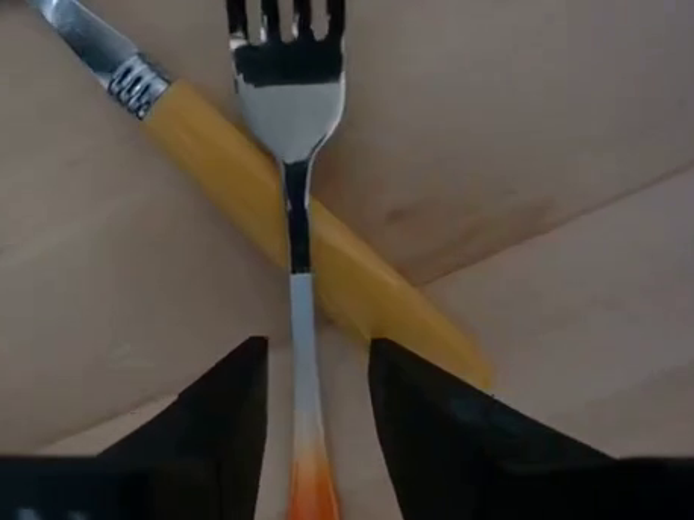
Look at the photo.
Prompt: What's the distance from my viewpoint to the spoon located at [244, 167]? (Unit: centimeters) Number only.
Response: 10.0

Prompt: Fingertips to the fork located at [294, 228], what's the distance? (Unit: centimeters) Number only.
Response: 3.1

Prompt: Horizontally speaking, is the spoon located at [244, 167] right of the tool tip?
Response: No.

Prompt: As viewed from the wrist camera, by how much is the spoon located at [244, 167] above or below the gripper's line? (Unit: centimeters) Number only. Count up as positive.
Response: 4.2

